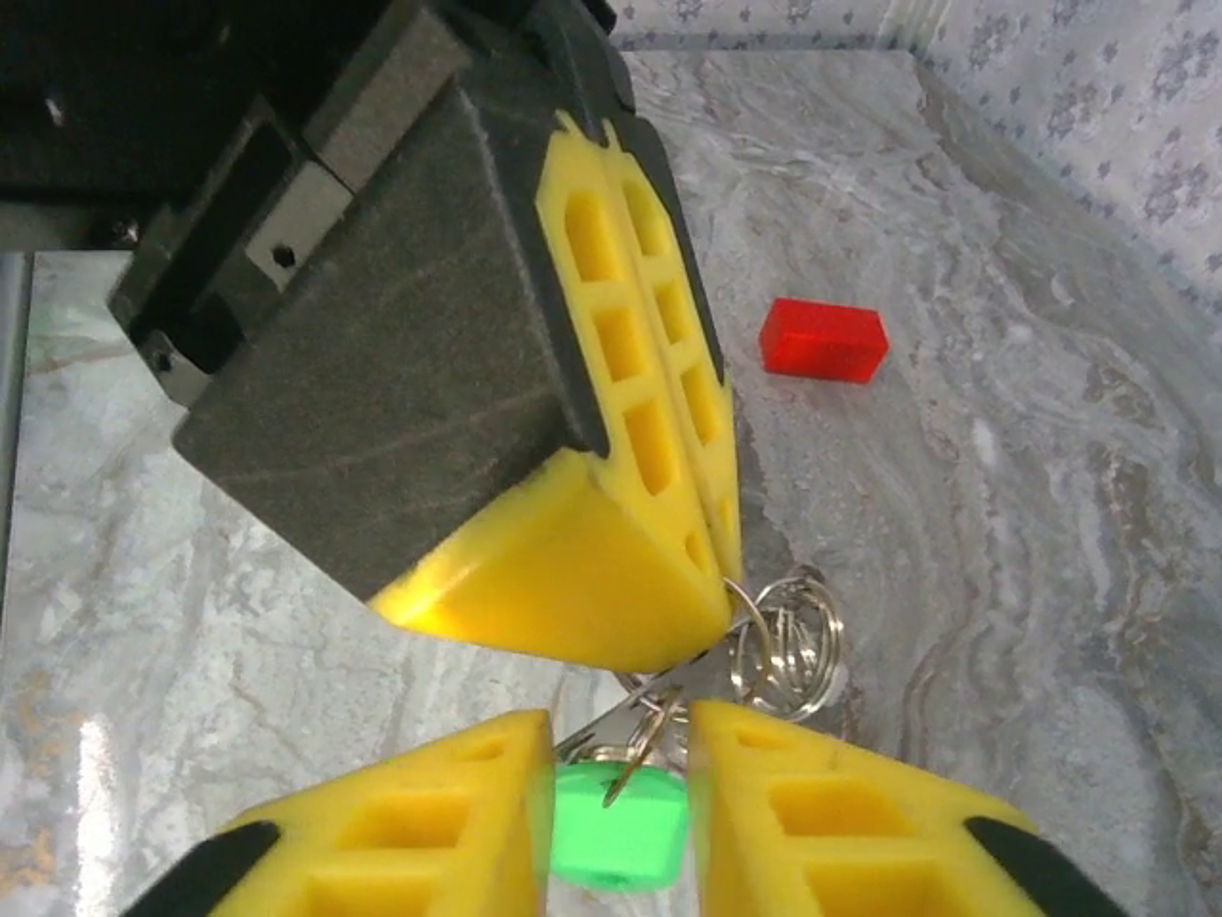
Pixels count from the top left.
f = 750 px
The length of the red block seen at [808, 339] is about 7 centimetres.
Comparing the green key seen at [625, 845] and the red block seen at [808, 339], the smaller distance from the camera belongs to the green key.
Measured across, the red block seen at [808, 339] comes to 4 centimetres.
